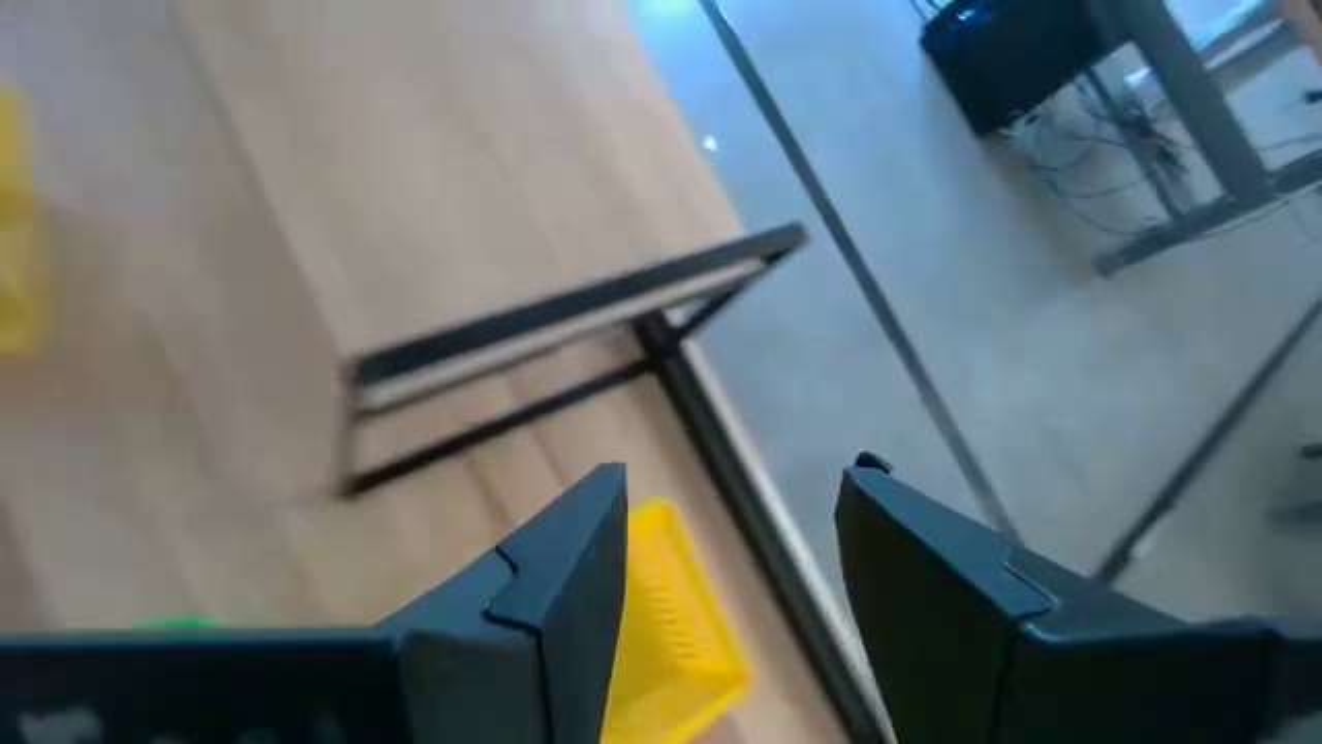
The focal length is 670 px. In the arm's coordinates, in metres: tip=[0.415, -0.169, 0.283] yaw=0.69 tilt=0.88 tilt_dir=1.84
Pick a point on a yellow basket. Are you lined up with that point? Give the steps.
Yellow basket: at (21, 244)
Where the gripper would land if it went straight down: (443, 611)
Gap right in the picture: about -0.217 m
Gap up in the picture: about 0.153 m
Picture right, in the arm's axes = (cos(yaw), sin(yaw)) = (cos(0.69), sin(0.69)) = (0.771, 0.637)
Picture up, in the arm's axes = (-sin(yaw), cos(yaw)) = (-0.637, 0.771)
Move = gap right * picture right + gap up * picture up = -0.217 * (0.771, 0.637) + 0.153 * (-0.637, 0.771) = (-0.265, -0.020) m
Goal = tip + move = (0.415, -0.169) + (-0.265, -0.020) = (0.150, -0.189) m
Length of the move = sqrt((-0.265)^2 + (-0.020)^2) = 0.266 m
Lined up (within 0.02 m)? 0.266 >= 0.02, so no
